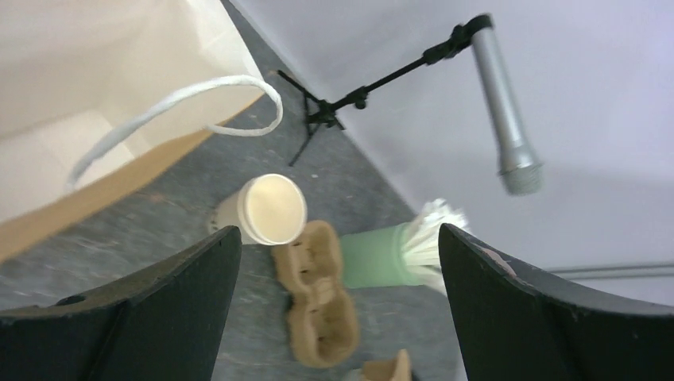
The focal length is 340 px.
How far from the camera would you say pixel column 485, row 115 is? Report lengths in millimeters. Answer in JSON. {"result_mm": 659}
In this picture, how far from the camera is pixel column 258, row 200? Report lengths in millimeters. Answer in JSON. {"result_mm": 410}
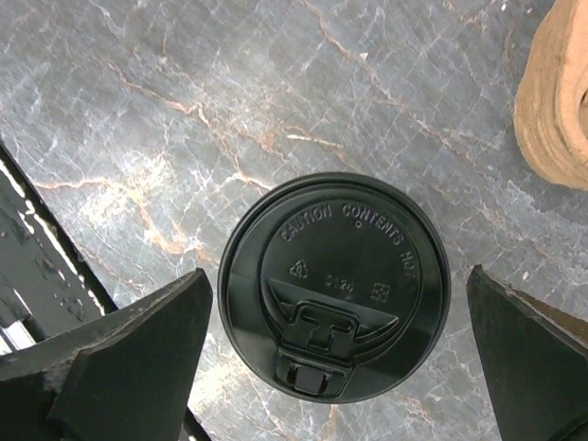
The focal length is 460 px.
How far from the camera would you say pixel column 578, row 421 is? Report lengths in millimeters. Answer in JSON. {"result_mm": 75}
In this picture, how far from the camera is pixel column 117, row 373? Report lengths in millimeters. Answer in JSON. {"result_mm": 92}
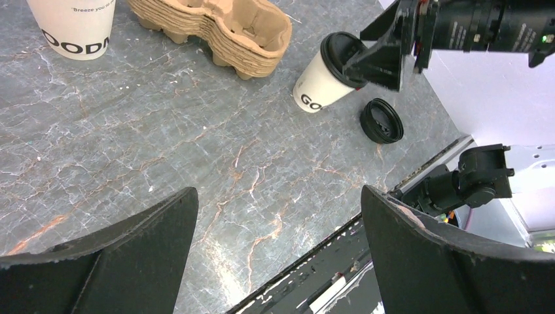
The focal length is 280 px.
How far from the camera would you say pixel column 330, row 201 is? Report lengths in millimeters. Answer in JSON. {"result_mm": 439}
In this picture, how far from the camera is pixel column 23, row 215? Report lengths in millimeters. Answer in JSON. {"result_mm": 257}
